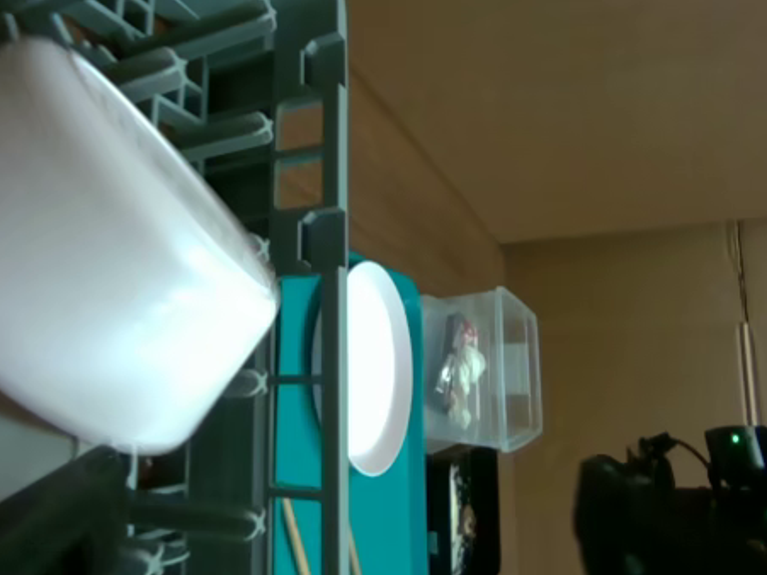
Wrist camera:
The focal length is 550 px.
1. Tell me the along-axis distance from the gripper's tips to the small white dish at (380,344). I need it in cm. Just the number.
38.6
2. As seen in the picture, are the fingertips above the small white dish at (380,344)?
no
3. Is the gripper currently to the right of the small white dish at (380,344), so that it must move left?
no
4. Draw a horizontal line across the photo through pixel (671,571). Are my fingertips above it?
yes
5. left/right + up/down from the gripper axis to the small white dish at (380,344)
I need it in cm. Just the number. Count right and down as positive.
2.5, 22.0
